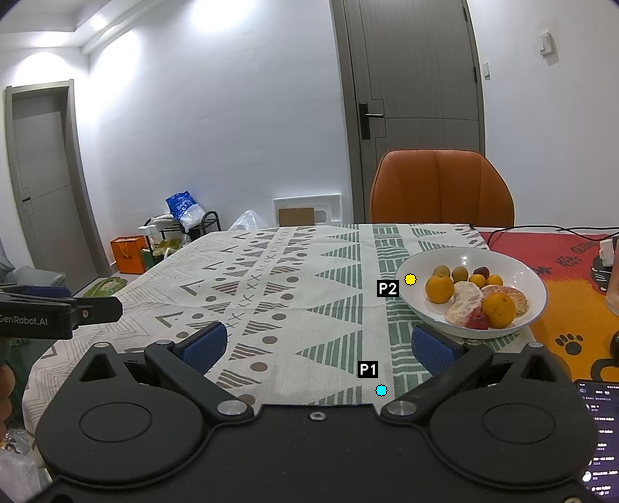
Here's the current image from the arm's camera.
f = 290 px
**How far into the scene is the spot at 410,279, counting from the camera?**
0.374 meters

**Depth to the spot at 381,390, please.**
0.241 meters

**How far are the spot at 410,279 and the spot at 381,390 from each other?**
0.175 meters

